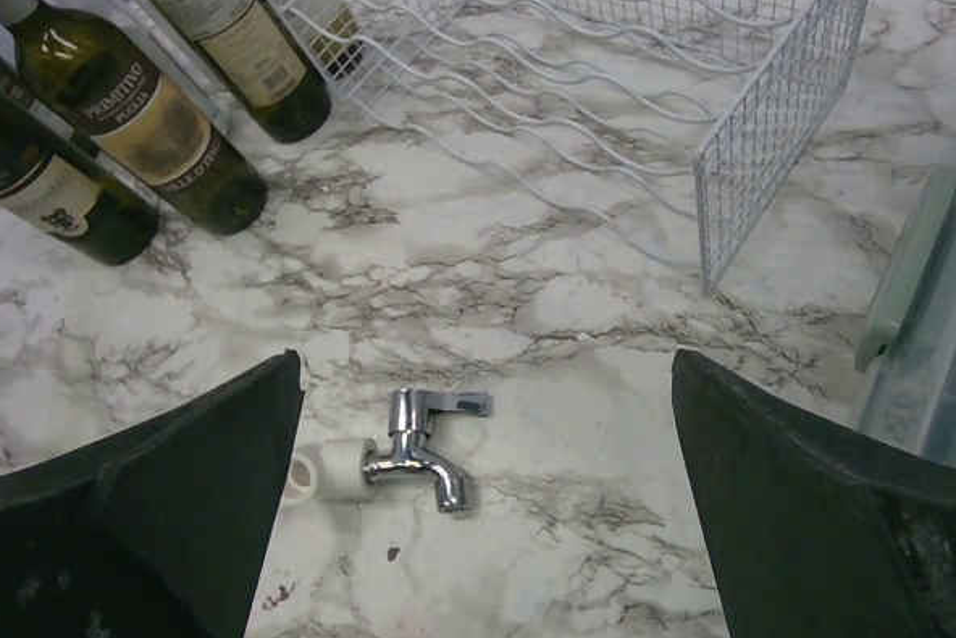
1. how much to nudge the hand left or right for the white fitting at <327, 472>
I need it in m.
0.108 meters to the left
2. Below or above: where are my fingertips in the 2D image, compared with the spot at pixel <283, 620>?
above
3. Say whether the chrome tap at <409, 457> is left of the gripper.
yes
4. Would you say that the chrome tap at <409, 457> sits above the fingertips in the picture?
no
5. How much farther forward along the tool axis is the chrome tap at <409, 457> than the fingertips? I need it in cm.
9.6 centimeters
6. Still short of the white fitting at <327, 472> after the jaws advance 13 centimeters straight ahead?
no
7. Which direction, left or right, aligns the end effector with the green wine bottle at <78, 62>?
left
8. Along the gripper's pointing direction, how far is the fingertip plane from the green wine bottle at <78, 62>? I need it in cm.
30.2 centimeters
